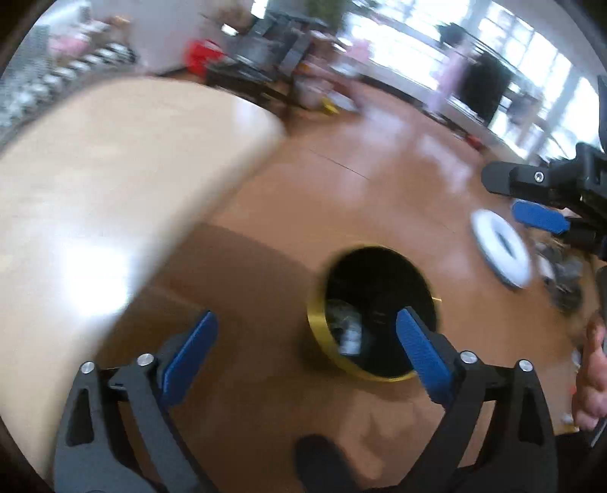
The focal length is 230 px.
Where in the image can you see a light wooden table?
(95, 197)

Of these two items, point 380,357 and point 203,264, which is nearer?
point 380,357

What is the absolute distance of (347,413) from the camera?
1.498ft

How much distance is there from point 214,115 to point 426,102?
295.4 cm

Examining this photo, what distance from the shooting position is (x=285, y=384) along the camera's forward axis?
473mm

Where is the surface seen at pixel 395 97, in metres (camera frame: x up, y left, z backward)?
(1.912, -1.181, -2.394)

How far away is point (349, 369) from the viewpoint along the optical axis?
33.6 centimetres

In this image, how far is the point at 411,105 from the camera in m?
2.38

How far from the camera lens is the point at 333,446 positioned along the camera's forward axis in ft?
1.31

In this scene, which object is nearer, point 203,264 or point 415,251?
point 203,264

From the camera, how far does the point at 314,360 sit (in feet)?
1.71

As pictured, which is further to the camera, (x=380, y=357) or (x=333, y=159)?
(x=333, y=159)

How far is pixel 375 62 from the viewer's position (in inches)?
88.84

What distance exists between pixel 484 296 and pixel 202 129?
113.3cm

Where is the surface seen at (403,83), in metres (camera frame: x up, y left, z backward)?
(2.101, -1.284, -2.277)

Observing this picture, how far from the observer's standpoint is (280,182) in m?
0.85

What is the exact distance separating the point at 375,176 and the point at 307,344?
0.83 metres

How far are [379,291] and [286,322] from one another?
0.24 metres
